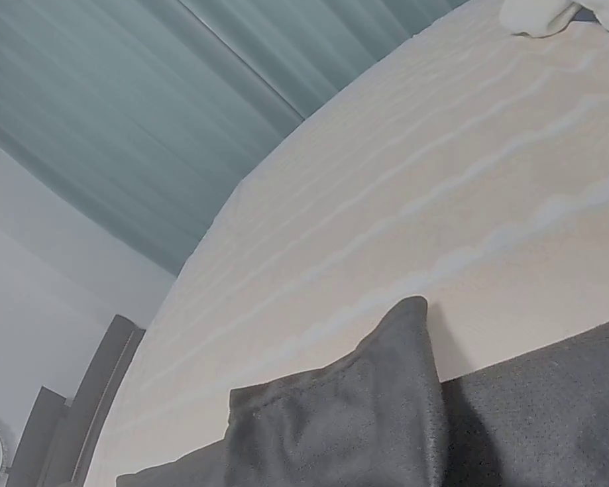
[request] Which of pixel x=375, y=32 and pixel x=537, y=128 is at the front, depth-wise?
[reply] pixel x=537, y=128
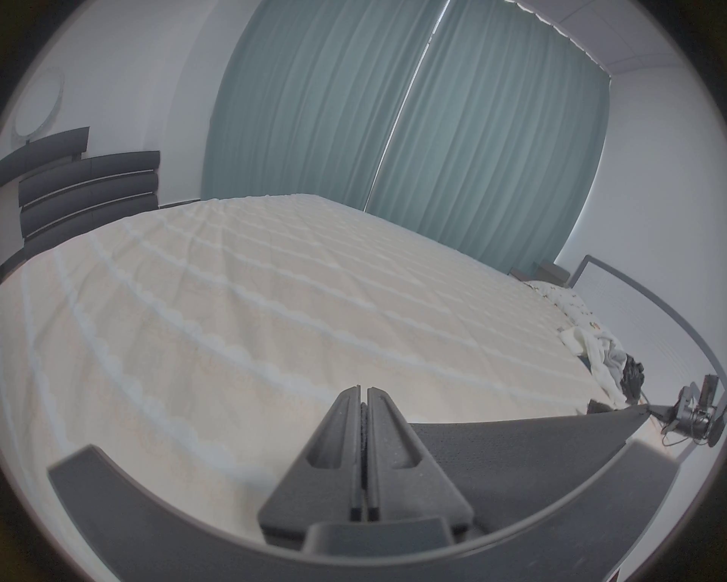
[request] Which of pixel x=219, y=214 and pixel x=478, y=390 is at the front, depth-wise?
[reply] pixel x=478, y=390
